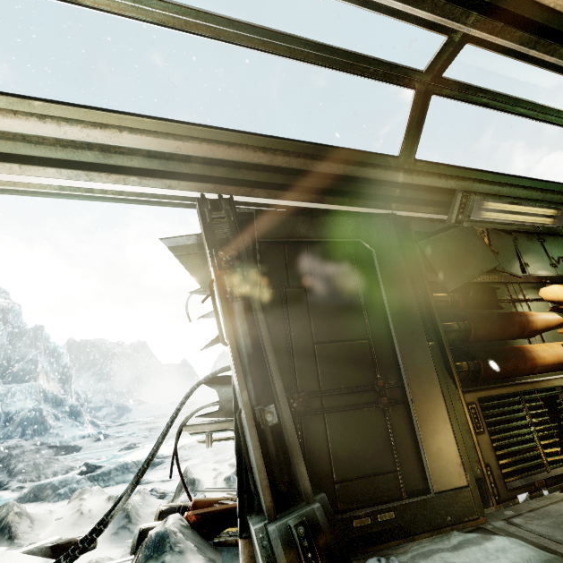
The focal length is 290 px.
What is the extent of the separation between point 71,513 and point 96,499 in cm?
34

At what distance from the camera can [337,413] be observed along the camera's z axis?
86.9 inches

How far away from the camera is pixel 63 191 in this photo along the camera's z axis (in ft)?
7.43

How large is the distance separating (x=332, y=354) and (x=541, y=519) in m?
1.86

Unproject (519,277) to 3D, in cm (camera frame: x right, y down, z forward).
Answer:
(283, -5, 338)

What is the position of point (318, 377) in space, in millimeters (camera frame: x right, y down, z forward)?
(296, 762, 2283)

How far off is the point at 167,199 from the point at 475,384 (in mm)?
3474

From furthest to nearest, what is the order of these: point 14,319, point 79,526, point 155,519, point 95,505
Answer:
point 14,319 → point 95,505 → point 79,526 → point 155,519

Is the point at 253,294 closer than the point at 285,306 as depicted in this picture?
Yes

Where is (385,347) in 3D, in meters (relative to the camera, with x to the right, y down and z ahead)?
(0.91, 0.58, 2.49)

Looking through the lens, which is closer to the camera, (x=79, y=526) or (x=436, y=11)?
(x=436, y=11)

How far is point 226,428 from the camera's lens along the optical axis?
2.37 meters

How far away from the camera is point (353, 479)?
2.06 m

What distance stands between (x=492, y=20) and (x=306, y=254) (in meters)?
2.35

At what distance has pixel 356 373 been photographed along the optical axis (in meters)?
2.35

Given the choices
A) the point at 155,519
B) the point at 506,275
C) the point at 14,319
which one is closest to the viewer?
the point at 155,519

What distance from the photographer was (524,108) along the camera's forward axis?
3.07m

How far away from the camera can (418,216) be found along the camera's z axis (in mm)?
3243

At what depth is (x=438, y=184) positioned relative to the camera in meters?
3.15

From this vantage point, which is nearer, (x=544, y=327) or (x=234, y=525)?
(x=234, y=525)

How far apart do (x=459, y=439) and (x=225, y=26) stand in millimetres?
3648

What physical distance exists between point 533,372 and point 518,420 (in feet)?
1.83

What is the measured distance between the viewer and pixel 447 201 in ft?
10.7
